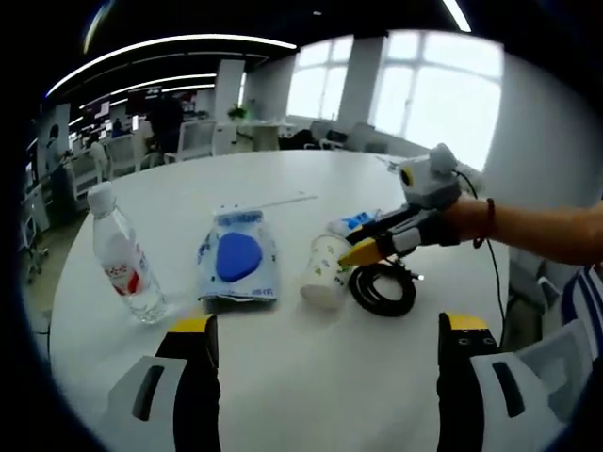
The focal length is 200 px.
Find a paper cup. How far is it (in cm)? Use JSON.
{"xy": [323, 289], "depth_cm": 22.6}
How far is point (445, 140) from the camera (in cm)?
190.9
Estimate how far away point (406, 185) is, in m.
0.246
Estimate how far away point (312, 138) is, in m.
2.525
